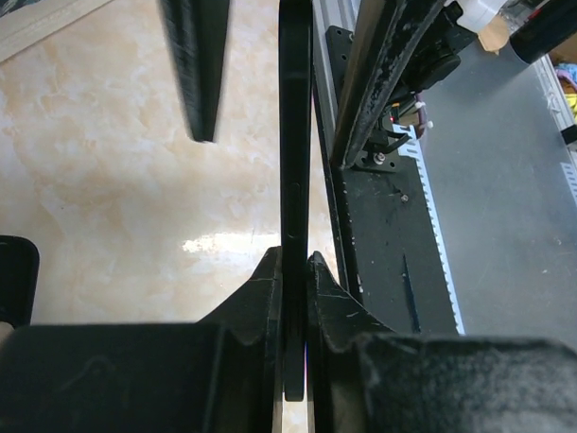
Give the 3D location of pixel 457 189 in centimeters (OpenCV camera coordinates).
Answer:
(21.6, -3.4, 46.8)

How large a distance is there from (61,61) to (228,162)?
15.5 centimetres

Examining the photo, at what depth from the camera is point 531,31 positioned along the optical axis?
66.1 cm

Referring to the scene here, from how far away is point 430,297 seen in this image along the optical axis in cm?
38.4

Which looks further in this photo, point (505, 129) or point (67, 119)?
point (505, 129)

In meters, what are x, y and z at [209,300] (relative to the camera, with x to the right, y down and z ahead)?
(-0.061, 0.065, 0.286)

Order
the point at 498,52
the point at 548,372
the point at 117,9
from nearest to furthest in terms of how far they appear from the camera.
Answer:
1. the point at 548,372
2. the point at 117,9
3. the point at 498,52

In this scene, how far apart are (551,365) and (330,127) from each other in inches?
15.40

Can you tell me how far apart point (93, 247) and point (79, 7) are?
0.211 m

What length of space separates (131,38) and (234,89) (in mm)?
101

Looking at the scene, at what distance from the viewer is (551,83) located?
2.363ft

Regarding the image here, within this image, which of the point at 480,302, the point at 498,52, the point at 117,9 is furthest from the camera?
the point at 498,52

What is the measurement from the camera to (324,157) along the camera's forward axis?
0.396m

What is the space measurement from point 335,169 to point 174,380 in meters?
0.371

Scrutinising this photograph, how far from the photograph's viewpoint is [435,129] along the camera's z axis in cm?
49.2

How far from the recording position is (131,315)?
258 mm

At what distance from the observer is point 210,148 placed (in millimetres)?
332

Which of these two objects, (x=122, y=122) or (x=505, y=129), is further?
(x=505, y=129)

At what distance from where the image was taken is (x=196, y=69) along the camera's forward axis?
3.25 inches

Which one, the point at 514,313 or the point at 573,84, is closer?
the point at 514,313

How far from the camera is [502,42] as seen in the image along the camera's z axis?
2.143ft

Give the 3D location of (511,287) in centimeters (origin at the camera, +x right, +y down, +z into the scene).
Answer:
(27.4, 8.8, 44.9)
